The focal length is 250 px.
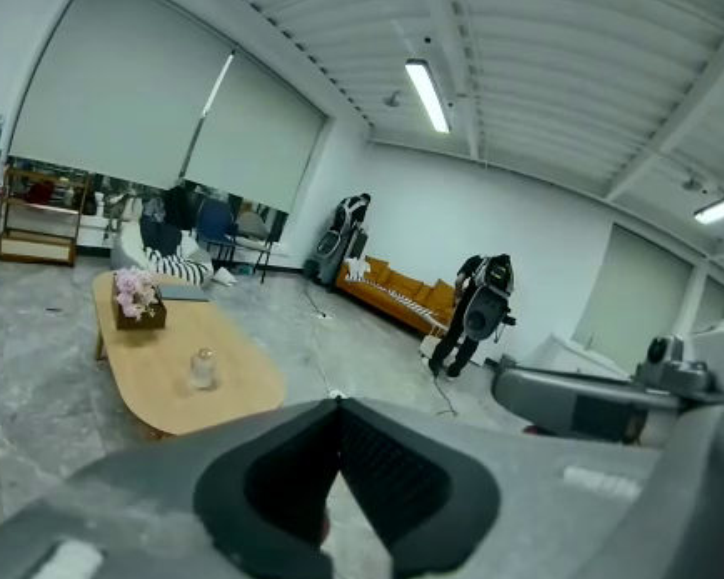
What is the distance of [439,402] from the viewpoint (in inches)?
75.03

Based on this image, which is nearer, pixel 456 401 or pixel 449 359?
pixel 456 401

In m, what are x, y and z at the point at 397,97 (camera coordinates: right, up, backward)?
(0.522, 2.415, -2.702)

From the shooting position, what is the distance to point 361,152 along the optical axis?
153.65 inches

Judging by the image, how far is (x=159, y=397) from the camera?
0.46m

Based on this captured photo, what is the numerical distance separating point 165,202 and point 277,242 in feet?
5.78

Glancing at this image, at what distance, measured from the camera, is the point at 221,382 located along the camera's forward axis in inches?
24.05

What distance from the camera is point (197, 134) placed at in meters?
2.01

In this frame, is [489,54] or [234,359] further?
[489,54]

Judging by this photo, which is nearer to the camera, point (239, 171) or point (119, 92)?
point (119, 92)

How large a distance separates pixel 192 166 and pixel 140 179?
0.57m

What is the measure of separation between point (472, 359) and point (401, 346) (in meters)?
1.08

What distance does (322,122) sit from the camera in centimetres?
325.5

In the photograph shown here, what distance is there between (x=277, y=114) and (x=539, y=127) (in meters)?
3.09

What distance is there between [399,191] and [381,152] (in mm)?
802

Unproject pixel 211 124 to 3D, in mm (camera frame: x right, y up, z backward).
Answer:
(-1586, 1775, -2071)

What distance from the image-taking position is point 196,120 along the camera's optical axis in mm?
1921

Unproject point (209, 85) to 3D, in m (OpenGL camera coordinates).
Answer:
(-1.532, 2.114, -1.833)

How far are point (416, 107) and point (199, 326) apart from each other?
11.354 ft

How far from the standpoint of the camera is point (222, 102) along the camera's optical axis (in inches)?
80.34

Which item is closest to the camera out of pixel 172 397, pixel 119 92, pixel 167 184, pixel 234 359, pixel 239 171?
pixel 172 397

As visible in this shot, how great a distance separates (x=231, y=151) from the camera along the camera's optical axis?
2.41 metres

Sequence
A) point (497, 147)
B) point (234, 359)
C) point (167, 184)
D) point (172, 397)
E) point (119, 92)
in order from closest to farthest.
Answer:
point (172, 397) → point (234, 359) → point (119, 92) → point (167, 184) → point (497, 147)
